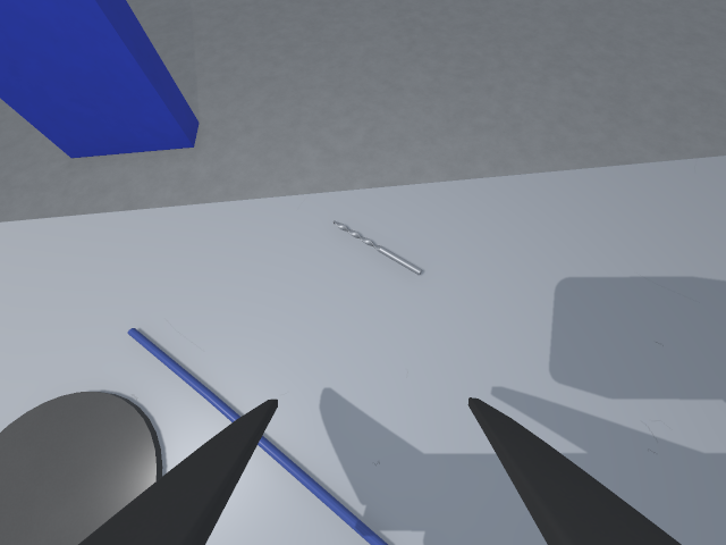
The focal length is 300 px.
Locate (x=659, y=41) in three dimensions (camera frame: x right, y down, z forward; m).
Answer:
(1.429, -1.112, 1.423)

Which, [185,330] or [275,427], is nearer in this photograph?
[275,427]

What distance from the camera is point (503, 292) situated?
0.537ft

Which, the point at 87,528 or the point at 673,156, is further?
the point at 673,156

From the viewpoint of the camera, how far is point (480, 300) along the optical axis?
16.2cm

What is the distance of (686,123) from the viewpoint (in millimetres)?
1184

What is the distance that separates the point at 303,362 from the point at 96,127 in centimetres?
144.9

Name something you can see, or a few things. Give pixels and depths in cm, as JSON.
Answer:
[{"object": "coaster", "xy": [73, 467], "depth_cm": 13.0}]

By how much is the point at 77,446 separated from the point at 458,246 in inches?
8.39

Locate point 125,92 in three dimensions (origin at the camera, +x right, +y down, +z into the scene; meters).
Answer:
(-0.791, -0.598, 0.982)

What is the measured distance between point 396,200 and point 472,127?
4.024ft

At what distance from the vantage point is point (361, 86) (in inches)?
52.69

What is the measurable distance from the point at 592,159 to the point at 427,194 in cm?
129.3

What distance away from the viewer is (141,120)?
3.531 ft

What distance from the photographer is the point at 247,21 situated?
1606mm

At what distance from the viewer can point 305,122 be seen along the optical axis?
1249mm

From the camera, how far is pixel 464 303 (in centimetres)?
16.1

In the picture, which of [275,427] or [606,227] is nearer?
[275,427]
